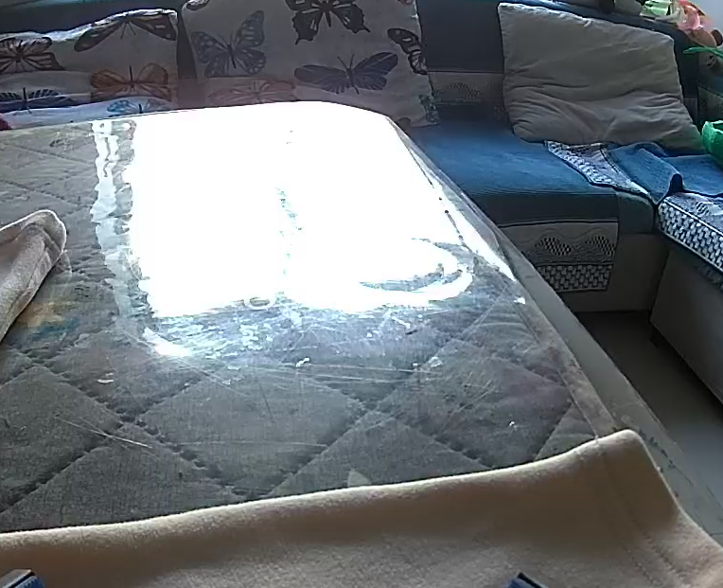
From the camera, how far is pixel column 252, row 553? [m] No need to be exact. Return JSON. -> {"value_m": 0.16}
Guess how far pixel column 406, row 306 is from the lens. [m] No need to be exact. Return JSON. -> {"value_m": 0.28}
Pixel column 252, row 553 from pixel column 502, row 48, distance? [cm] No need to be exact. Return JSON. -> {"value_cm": 201}
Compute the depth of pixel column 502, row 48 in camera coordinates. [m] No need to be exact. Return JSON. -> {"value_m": 1.95}
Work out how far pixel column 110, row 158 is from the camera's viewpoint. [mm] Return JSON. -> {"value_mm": 441}
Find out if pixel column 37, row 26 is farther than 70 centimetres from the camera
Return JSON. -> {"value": true}
